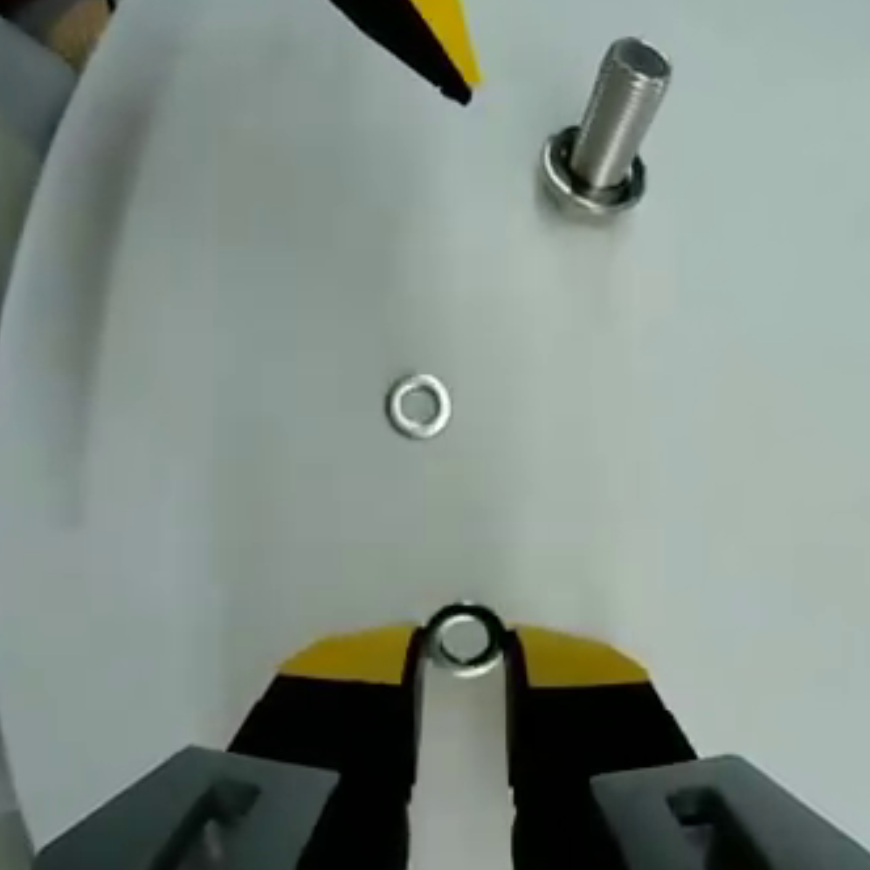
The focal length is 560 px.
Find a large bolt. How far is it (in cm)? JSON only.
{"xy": [611, 127], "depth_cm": 14.3}
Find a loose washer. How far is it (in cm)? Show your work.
Position in the image: (420, 402)
Edges: (386, 407), (452, 407)
Span in the image = 452 - 386 = 66 px
Real span: about 1.9 cm
Depth = focal length * real span / span in the image = 560 * 1.9 / 66 = 16.1 cm
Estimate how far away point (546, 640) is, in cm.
10.2
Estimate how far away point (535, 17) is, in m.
0.22
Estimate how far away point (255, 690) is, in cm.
13.9
